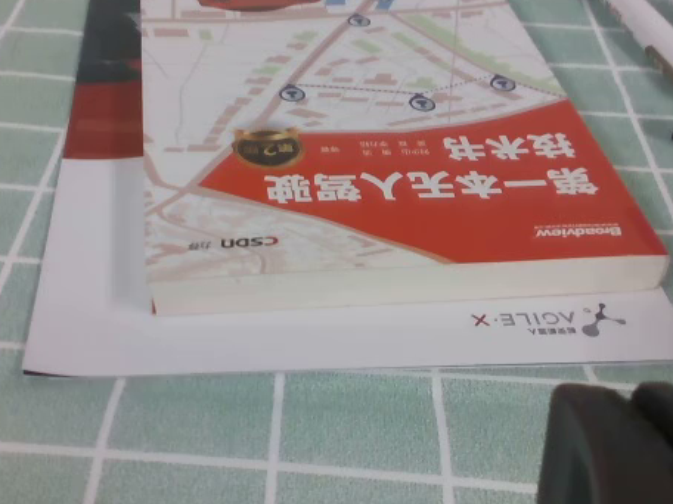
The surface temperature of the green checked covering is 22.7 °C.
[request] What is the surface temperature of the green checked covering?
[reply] The green checked covering has a surface temperature of 22.7 °C.
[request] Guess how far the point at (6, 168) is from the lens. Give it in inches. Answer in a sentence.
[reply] The scene depth at the point at (6, 168) is 14.7 inches.
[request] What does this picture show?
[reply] A red and white book with Chinese writing lies upside down to the camera on a printed sheet or brochure, on a green and white checked surface.
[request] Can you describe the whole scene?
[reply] A thick paperback with a map-like cover and a red panel of Chinese text rests on a mostly white printed sheet or brochure. Both lie on a pale green surface with a white grid pattern. A dark gripper part shows at the bottom right, and part of a pale object with a reddish edge is at the top right.
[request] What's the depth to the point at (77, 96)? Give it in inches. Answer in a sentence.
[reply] In this image, the depth of the point at (77, 96) is roughly 16.2 inches.
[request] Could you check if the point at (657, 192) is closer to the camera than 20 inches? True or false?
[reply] True.
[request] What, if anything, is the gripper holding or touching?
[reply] Nothing that can be seen
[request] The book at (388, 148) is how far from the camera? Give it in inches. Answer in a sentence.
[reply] The book at (388, 148) appears at a camera distance of 14.4 inches.
